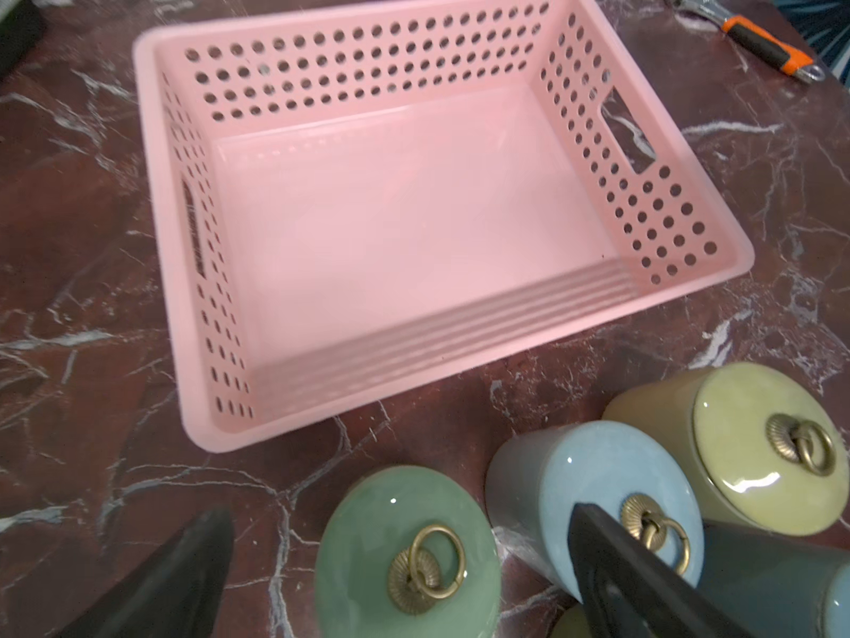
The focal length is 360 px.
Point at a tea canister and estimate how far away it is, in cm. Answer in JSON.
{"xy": [405, 514], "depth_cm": 15.2}
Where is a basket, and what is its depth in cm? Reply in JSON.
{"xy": [408, 211], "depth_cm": 30.3}
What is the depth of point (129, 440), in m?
0.231
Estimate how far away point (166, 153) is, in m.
0.203
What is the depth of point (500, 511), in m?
0.216
